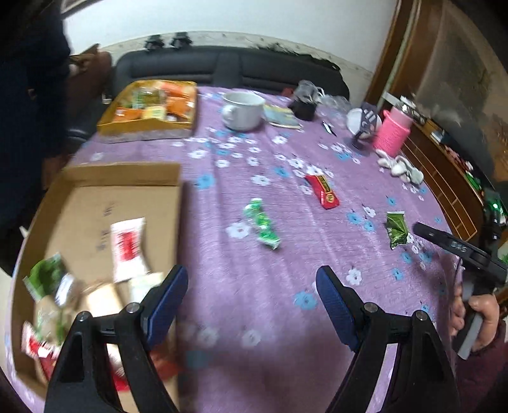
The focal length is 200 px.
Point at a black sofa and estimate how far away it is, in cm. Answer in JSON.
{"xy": [222, 68], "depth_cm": 104.1}
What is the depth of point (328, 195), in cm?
27.7
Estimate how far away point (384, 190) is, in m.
0.334
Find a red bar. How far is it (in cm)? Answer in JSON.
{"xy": [324, 191], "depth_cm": 27.6}
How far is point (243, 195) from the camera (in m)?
0.260
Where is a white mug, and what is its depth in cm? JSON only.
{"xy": [243, 110], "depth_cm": 32.3}
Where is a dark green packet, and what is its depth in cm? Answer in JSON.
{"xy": [396, 229], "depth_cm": 25.0}
